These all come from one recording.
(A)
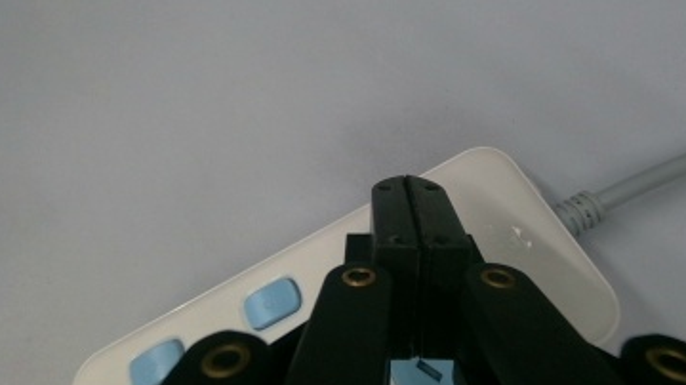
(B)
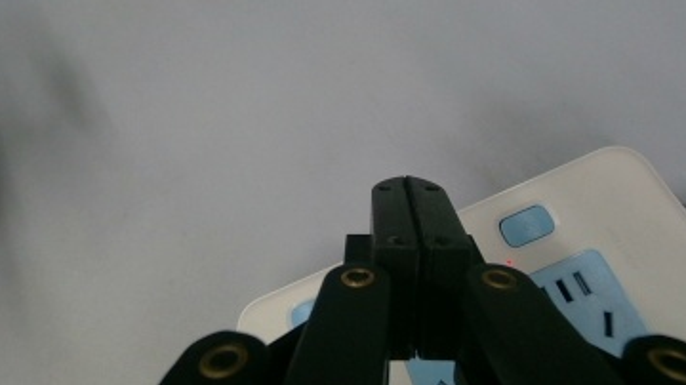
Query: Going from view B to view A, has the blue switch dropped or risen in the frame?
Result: Dropped
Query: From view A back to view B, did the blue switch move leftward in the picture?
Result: No
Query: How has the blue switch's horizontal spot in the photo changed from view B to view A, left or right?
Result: Left
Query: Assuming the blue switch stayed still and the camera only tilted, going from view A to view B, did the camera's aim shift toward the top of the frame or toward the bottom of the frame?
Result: Toward the bottom of the frame
